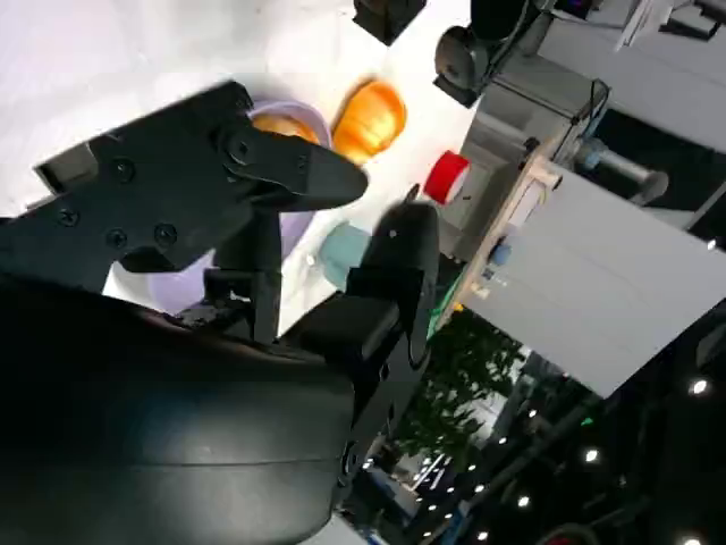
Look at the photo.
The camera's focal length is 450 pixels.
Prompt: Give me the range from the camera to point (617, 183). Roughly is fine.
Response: 2.5 meters

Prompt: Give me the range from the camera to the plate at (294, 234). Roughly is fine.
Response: 0.4 meters

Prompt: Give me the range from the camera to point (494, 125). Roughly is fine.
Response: 2.2 meters

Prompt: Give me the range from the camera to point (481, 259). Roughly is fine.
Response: 2.3 meters

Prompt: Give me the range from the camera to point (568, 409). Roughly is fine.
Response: 4.5 meters

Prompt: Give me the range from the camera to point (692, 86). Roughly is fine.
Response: 2.3 meters

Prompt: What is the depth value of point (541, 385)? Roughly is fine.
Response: 4.5 meters

